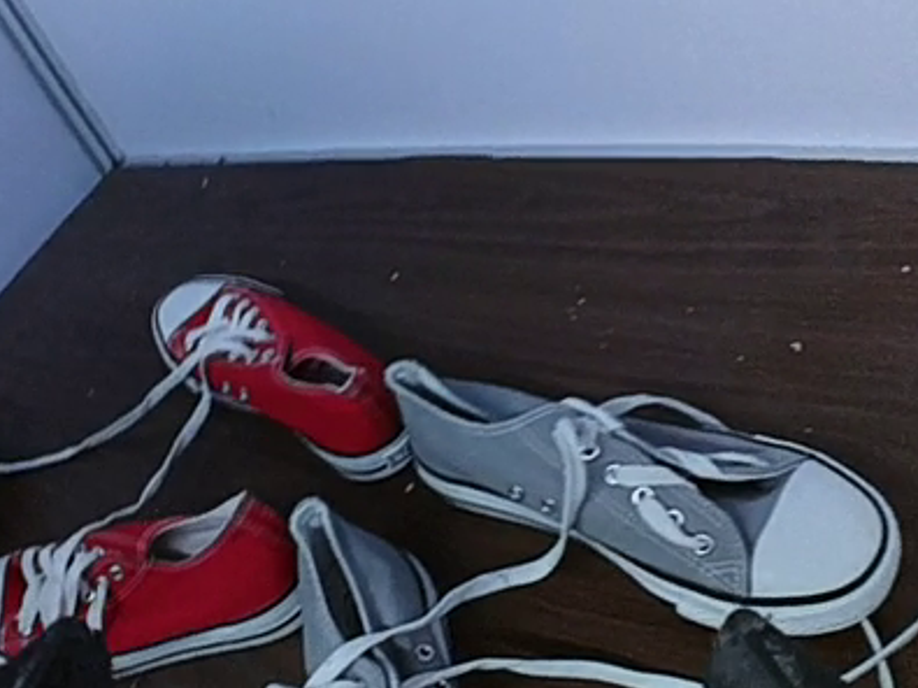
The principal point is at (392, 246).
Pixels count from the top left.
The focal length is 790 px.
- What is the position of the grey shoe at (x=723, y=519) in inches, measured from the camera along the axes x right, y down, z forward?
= [5.2, 4.3, 11.1]
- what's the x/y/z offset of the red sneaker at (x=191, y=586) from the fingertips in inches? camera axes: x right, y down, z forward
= [-4.2, 4.8, 11.1]
